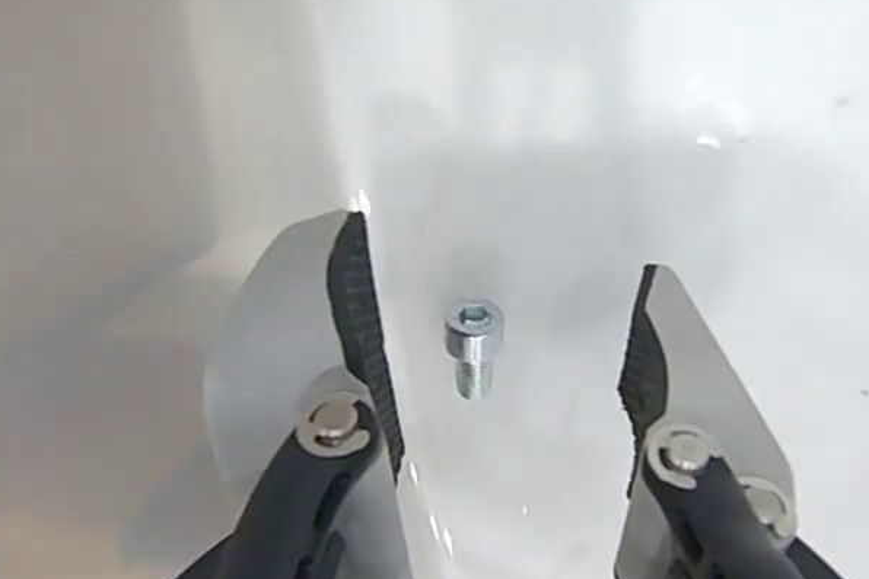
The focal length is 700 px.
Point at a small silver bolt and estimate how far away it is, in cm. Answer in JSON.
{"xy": [471, 350], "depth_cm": 15.1}
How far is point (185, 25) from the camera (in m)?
0.140
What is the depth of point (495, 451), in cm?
16.8
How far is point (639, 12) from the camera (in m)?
0.123
